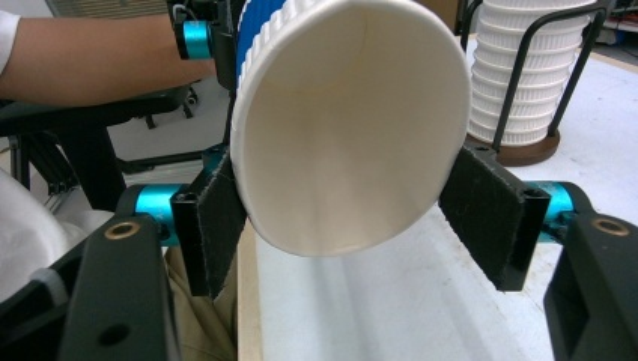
1. How far away does the cup @ column 346, row 128 sit from the point where this was shot? (Unit: m)
Around 0.144 m.
2. Would you say point column 622, row 199 sits under 0.4 m away from the camera?
Yes.
3. What distance separates point column 154, row 172 from the camera? (Unit: m)
Around 1.490 m.
4. Which is nearer in depth, point column 608, row 84 or point column 404, row 163?
Point column 404, row 163.
5. If I'm looking through this camera, how far away is point column 133, row 205? (Unit: m)
Around 0.082 m.
